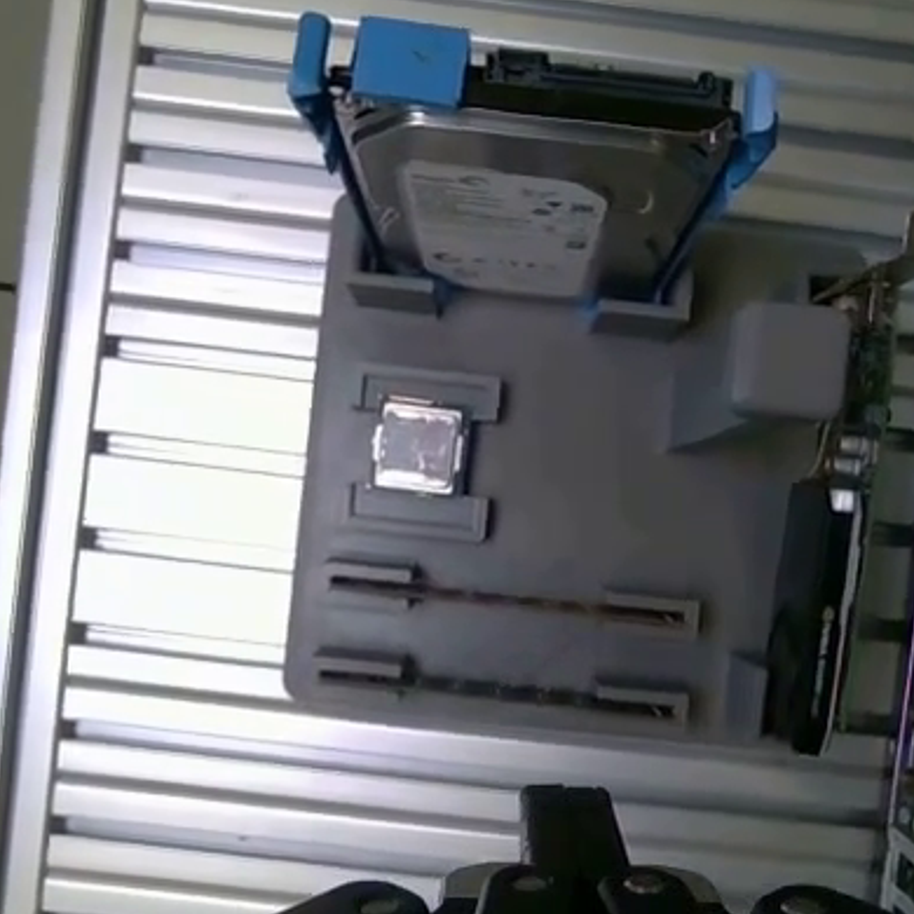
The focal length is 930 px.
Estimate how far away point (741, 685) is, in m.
0.356
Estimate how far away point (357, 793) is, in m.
0.378
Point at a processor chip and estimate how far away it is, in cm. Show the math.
Location: (418, 437)
Edges: (373, 441), (463, 454)
Span in the image = sqrt((463 - 373)^2 + (454 - 441)^2) = 91 px
Actual span: about 3.5 cm
Distance = focal length * actual span / span in the image = 930 * 3.5 / 91 = 35.8 cm
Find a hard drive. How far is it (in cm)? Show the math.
Location: (528, 174)
Edges: (316, 138), (729, 196)
Span in the image = sqrt((729 - 316)^2 + (196 - 138)^2) = 417 px
Actual span: about 11.2 cm
Distance = focal length * actual span / span in the image = 930 * 11.2 / 417 = 25.0 cm
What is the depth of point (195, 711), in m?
0.378
